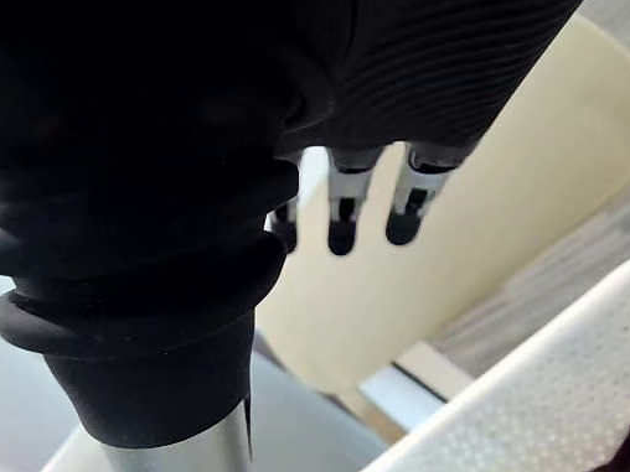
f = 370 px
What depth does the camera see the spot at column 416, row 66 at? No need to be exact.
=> 0.07 meters
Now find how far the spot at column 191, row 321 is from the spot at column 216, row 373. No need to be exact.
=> 0.02 meters
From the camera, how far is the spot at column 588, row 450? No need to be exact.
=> 0.27 meters
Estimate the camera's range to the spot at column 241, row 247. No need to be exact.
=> 0.07 meters
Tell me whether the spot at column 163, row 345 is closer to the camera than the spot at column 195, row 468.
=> yes
